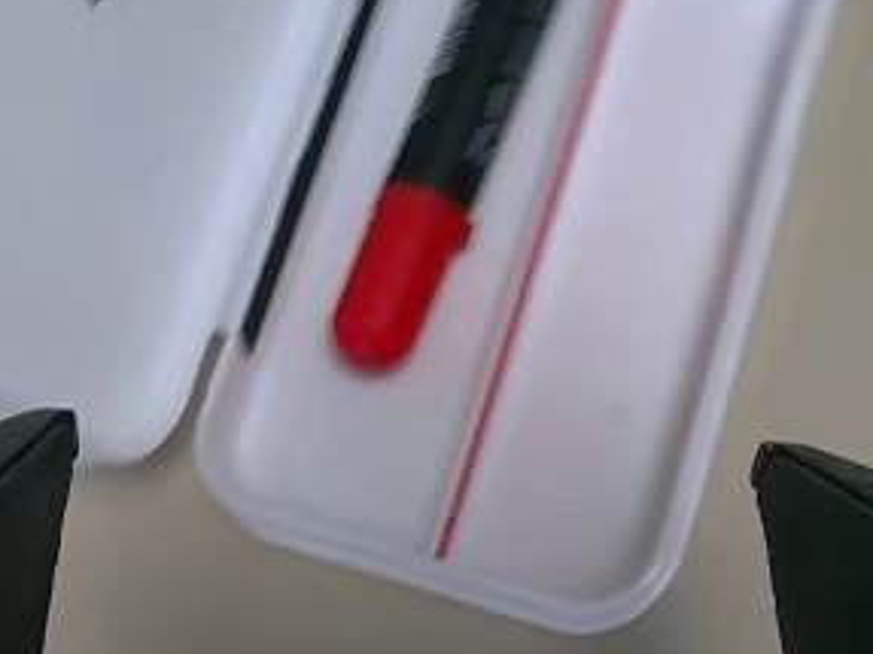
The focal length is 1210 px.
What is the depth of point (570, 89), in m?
0.22
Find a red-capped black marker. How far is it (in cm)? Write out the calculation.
Position in the image: (421, 223)
Opposite edges: (432, 62), (517, 95)
Apparent span = sqrt((517 - 432)^2 + (95 - 62)^2) = 91 px
Physical span: about 1.7 cm
Depth = focal length * physical span / apparent span = 1210 * 1.7 / 91 = 22.6 cm
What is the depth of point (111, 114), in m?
0.20
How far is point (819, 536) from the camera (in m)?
0.11
